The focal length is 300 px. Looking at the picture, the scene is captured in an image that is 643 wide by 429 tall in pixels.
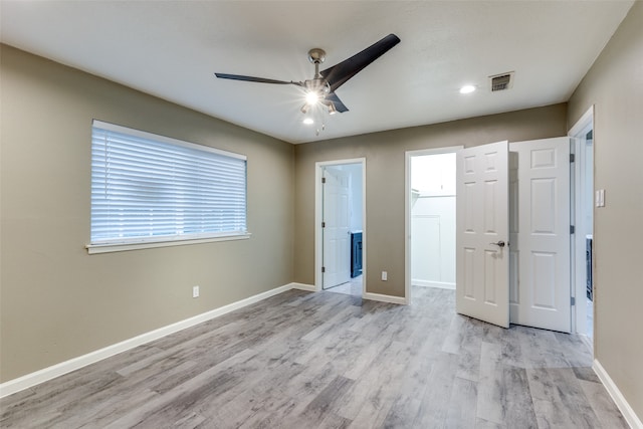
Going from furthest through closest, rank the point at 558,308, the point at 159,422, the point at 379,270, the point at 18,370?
the point at 379,270, the point at 558,308, the point at 18,370, the point at 159,422

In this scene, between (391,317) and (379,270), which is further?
(379,270)

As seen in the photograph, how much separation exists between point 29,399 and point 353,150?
4.20m

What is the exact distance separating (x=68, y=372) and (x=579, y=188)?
4.95 metres

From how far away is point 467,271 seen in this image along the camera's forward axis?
143 inches

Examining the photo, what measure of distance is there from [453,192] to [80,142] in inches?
190

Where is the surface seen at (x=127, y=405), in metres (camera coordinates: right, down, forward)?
(-1.28, 1.26, 1.99)

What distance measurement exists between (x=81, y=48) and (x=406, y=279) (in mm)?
4096

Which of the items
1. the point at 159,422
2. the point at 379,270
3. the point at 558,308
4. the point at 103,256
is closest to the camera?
the point at 159,422

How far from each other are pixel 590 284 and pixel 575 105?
2725mm

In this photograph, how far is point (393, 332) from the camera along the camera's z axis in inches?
126

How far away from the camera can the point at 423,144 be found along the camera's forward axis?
13.3 ft

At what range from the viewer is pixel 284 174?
4945mm

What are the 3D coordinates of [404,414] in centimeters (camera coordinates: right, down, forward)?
(52, 125, 189)

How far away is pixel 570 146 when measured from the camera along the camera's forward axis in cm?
310

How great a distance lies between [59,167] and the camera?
7.91 ft

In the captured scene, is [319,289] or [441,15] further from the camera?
[319,289]

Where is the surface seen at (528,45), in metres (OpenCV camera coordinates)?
(1.49, -1.22, 2.17)

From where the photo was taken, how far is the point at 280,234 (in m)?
4.86

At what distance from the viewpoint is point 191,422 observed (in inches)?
71.5

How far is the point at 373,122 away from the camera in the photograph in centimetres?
394

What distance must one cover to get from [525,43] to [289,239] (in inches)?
153

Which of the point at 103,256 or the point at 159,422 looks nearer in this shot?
the point at 159,422
